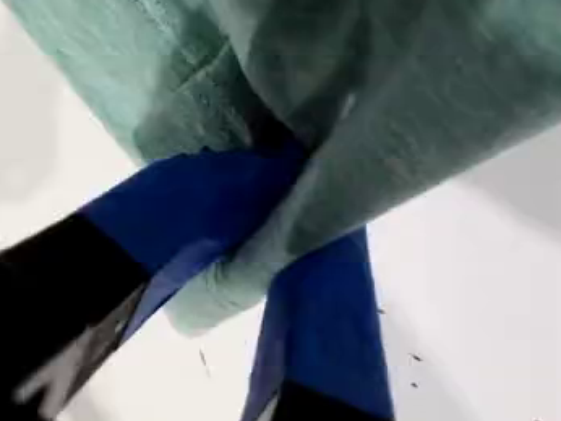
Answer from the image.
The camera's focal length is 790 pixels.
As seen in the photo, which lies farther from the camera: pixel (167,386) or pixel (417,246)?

It's pixel (167,386).

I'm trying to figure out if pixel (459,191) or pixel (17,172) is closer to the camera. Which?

Pixel (459,191) is nearer.

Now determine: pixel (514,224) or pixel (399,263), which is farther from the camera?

Farther: pixel (399,263)

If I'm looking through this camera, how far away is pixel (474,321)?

Looks like 17.0 centimeters.

